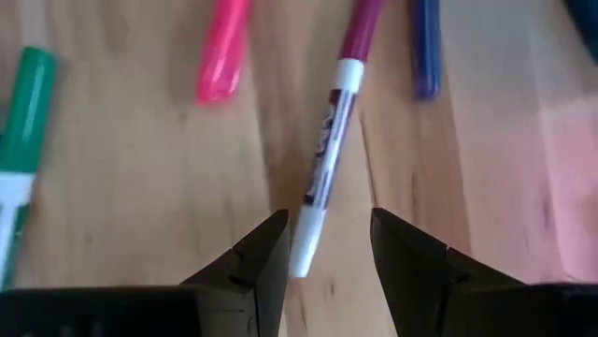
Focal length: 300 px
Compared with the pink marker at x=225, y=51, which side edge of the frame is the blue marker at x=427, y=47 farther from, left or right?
Left
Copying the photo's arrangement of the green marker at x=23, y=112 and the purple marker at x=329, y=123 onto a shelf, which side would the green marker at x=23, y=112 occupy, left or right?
Left
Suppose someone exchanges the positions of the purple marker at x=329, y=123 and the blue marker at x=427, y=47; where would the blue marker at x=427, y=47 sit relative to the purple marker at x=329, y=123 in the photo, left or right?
Left
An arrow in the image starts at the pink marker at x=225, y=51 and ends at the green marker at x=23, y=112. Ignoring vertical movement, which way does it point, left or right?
Left
